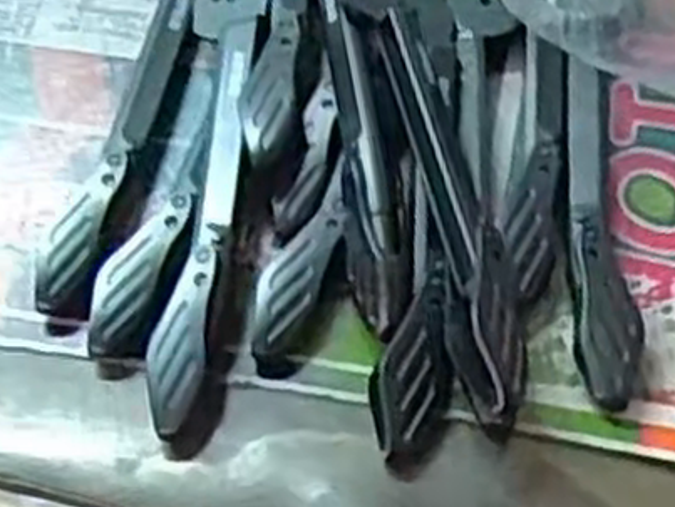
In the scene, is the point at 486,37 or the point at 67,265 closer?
the point at 67,265

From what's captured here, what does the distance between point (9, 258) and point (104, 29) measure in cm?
6.2

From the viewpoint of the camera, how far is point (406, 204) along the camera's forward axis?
24.3cm

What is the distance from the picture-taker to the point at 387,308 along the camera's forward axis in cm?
23.2

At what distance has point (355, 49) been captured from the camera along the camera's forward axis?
26.2cm

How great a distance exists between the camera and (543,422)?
0.231 m

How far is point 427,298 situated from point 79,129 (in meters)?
0.087

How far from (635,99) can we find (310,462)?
0.108m

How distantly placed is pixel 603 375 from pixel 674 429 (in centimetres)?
1.6

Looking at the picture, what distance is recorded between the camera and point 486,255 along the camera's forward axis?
0.750 ft

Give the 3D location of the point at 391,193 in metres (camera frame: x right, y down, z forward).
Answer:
(0.010, -0.011, 0.243)

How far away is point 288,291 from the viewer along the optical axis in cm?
24.0

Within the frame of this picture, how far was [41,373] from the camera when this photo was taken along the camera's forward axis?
23.8cm

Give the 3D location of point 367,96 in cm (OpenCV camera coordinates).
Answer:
(0.6, -3.1, 25.3)

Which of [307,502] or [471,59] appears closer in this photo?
[307,502]

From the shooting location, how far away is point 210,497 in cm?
22.3

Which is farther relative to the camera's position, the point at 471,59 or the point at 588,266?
the point at 471,59

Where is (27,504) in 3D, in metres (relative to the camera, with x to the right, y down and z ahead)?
(-0.055, 0.045, 0.226)

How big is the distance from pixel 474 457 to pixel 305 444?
1.17 inches

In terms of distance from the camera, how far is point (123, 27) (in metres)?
0.288

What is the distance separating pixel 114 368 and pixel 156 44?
76 millimetres
